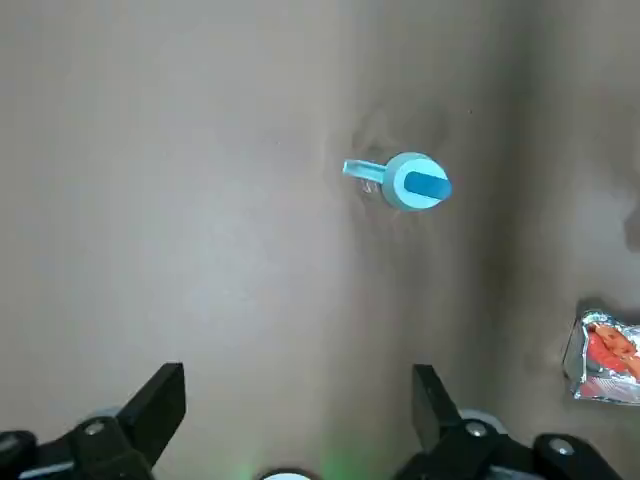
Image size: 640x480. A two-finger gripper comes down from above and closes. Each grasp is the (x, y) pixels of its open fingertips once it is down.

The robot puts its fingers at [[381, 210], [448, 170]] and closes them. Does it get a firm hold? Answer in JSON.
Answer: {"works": true}

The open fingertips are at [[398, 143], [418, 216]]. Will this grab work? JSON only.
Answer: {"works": true}

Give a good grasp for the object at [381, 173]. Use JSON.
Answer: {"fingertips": [[395, 146], [407, 217]]}

